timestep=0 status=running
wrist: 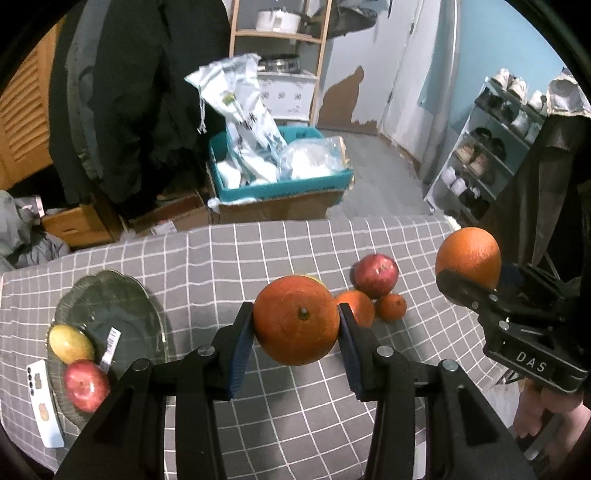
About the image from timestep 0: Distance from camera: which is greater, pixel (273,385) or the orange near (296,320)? pixel (273,385)
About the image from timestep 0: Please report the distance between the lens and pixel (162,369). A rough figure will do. about 3 inches
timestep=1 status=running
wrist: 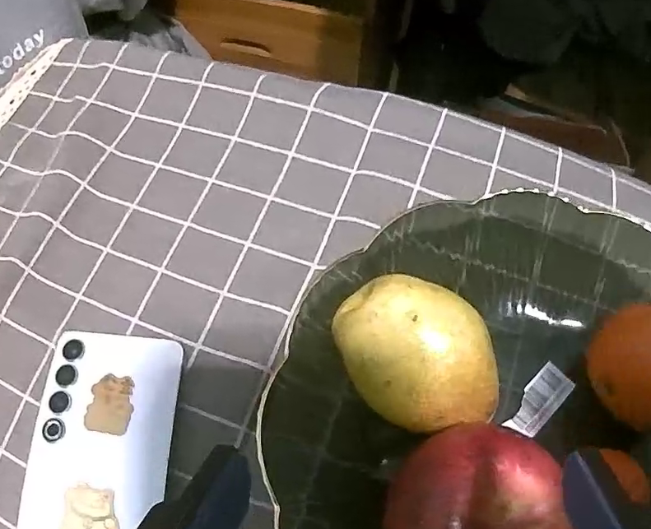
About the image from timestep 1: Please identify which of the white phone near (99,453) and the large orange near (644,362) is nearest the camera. the large orange
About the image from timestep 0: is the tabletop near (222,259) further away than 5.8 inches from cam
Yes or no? yes
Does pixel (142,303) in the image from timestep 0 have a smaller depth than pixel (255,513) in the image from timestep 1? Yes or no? no
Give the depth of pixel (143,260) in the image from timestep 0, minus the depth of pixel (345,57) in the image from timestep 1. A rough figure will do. -16 inches
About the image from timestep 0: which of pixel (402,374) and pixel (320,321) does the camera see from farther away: pixel (320,321)
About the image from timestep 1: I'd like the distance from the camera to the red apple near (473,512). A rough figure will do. about 6 inches
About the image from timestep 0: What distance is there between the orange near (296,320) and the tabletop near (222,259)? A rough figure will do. about 10 inches
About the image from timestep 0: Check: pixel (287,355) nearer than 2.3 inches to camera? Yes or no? no
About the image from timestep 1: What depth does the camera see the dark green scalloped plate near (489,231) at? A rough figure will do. about 10 inches
